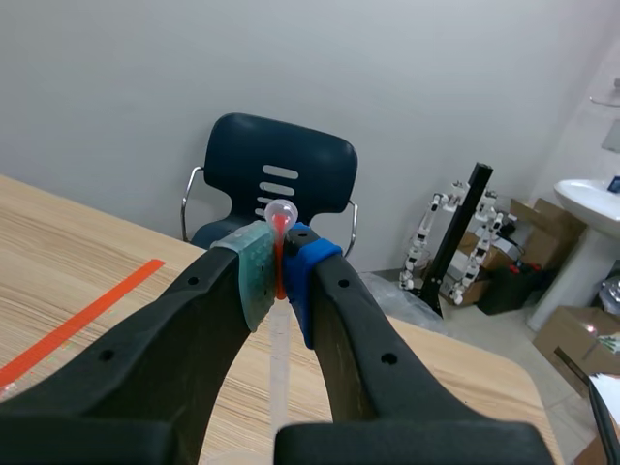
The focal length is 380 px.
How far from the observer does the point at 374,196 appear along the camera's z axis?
5.368 feet

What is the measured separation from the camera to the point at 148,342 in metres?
0.07

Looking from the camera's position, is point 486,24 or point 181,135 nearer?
point 181,135

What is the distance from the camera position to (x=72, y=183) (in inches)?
45.03

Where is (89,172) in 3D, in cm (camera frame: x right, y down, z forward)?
(-69.0, -17.5, 114.4)

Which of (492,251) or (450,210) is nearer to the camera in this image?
(450,210)

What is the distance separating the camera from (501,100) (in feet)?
5.19

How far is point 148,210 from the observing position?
1264 millimetres

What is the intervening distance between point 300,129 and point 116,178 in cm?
59.5

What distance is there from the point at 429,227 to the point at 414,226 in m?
0.07

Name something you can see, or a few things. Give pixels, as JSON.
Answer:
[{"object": "dropper", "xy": [280, 218]}]

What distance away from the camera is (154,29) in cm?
100.5

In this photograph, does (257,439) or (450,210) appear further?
(450,210)

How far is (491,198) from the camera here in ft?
5.49

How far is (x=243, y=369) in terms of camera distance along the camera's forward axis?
408mm

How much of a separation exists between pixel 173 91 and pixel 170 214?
413 millimetres

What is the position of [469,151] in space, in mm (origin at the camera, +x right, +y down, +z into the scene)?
(677, -349, 1668)

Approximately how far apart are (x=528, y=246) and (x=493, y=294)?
1.143 ft
